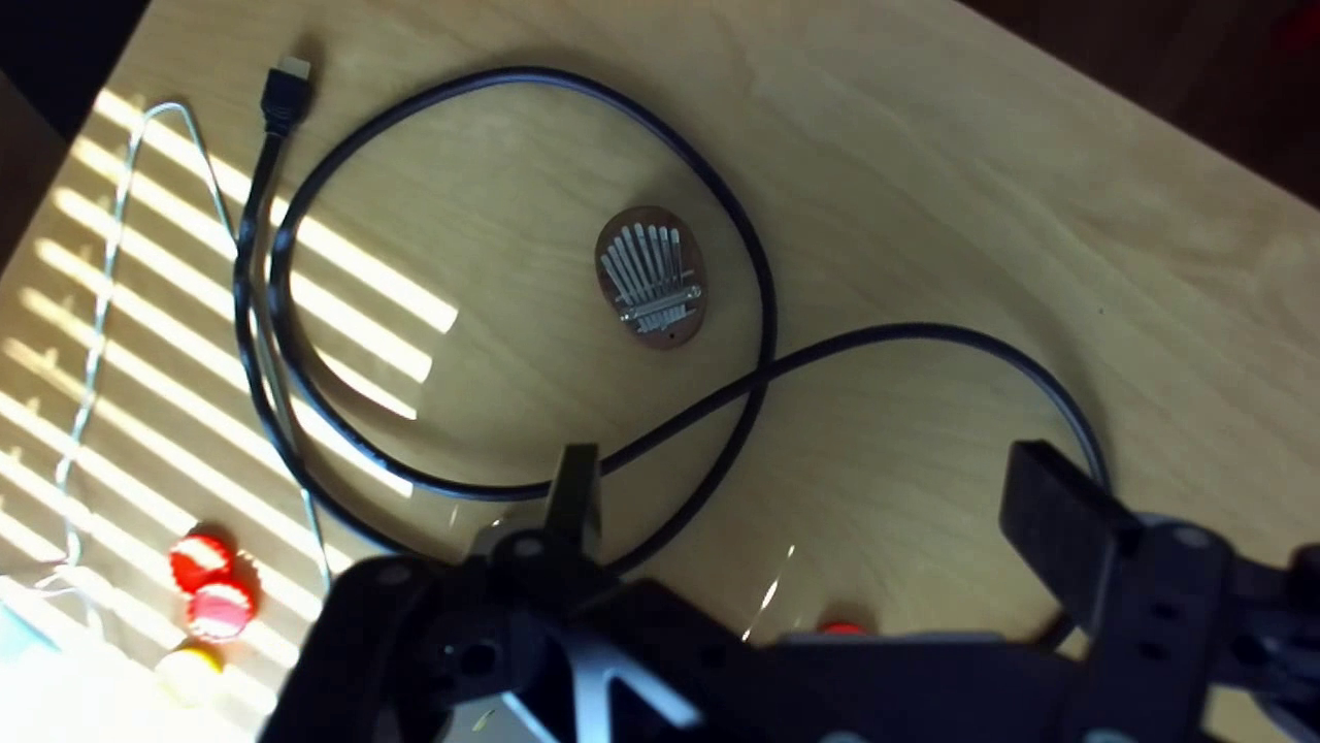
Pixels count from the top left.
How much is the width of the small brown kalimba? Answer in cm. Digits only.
5.1
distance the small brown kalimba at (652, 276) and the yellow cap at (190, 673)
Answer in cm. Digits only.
32.1
